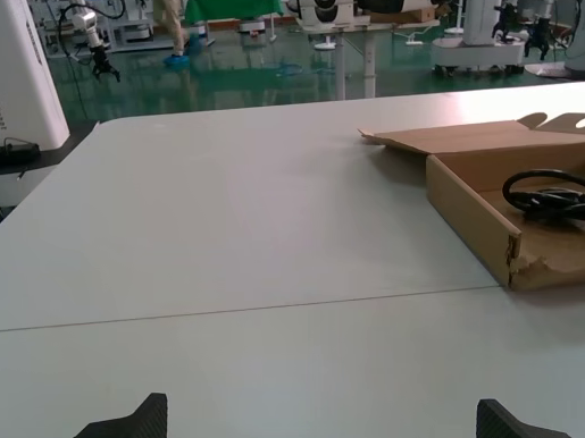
Along the camera's depth axis, how much farther is the surface at (x=164, y=165) than the surface at (x=563, y=311)?
(A) 59.7 inches
(B) 27.2 inches
(C) 12.4 inches
Answer: (C)
Is the surface at (x=14, y=137) more in the foreground than the surface at (x=382, y=23)?
(A) No
(B) Yes
Answer: (B)
Along the viewing direction, how far away is the surface at (x=549, y=160)?
(A) 19.6 inches
(B) 39.5 inches
Answer: (A)
Estimate how far from the lens the surface at (x=491, y=323) is.
(A) 19.9 inches
(B) 13.0 inches
Answer: (B)
What's the distance to the surface at (x=446, y=67) from the camera position?
(A) 137.3 inches
(B) 286.4 inches
(C) 597.4 inches
(D) 1246.4 inches
Answer: (A)
Not the pixel distance, the real one: how far is the surface at (x=14, y=137) from the surface at (x=563, y=311)?
(A) 58.7 inches
(B) 84.2 inches
Answer: (B)
